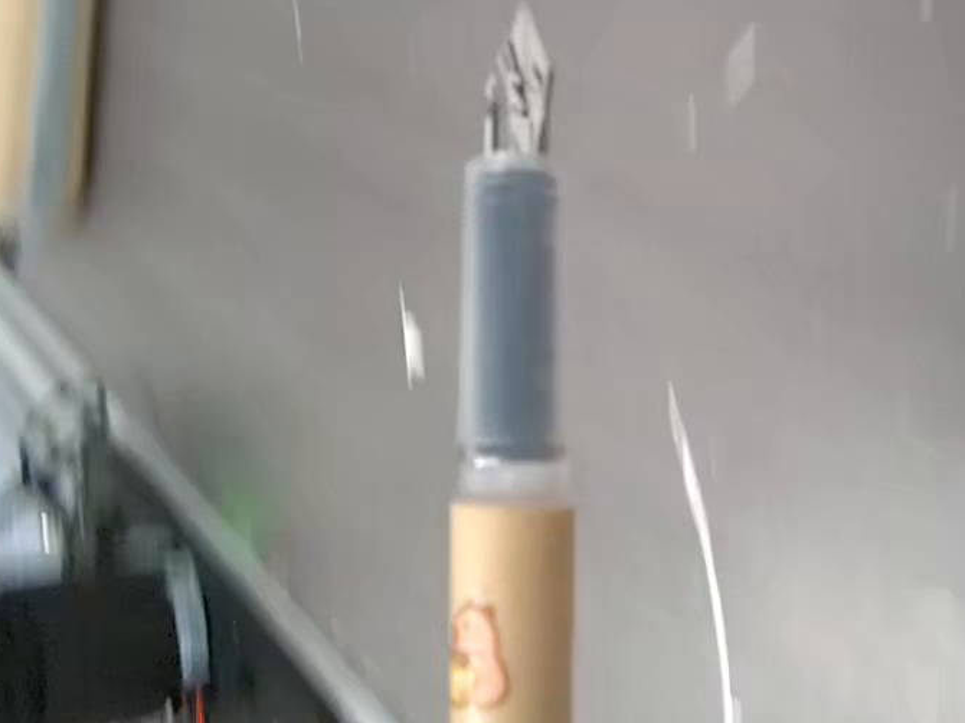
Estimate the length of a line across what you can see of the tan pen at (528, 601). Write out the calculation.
Real size ≈ 1.1 cm
Edges: (449, 601), (572, 602)
Size in pixels = √((572 - 449)² + (602 - 601)²) = 123 px
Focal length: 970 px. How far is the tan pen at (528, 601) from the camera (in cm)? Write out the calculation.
Distance = focal length · real size / size in pixels = 970 · 1.1 / 123 = 8.7 cm
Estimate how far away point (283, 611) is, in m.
0.34
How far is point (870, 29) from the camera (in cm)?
20.3
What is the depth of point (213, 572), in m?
0.37
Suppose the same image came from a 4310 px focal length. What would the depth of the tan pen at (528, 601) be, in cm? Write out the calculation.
Distance = focal length · real size / size in pixels = 4310 · 1.1 / 123 = 38.5 cm
